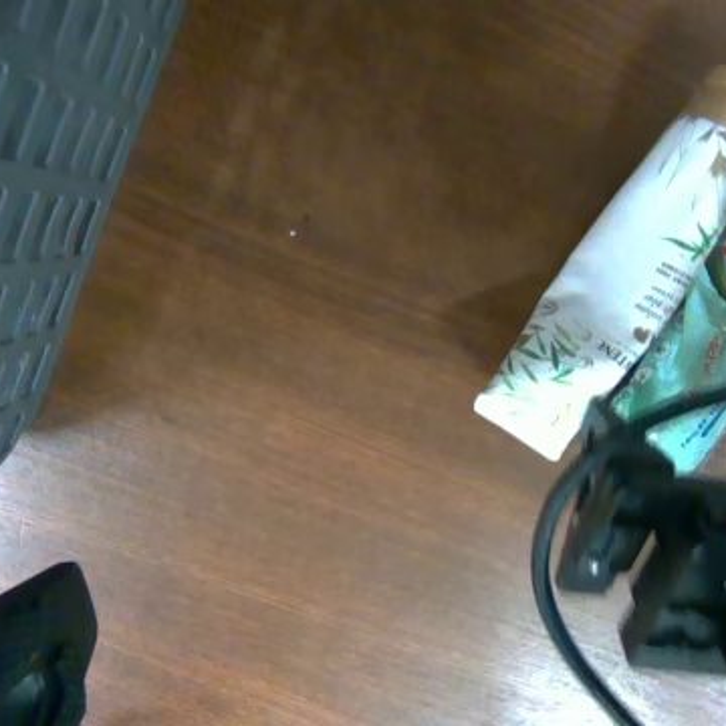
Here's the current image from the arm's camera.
Would you disagree or agree that, from the camera's view, the packet seen at <712, 351> is not on the gripper's left?
Answer:
agree
Turning the photo 90 degrees so its left edge becomes the bottom, would the packet seen at <712, 351> be below or above the gripper?
Answer:
above
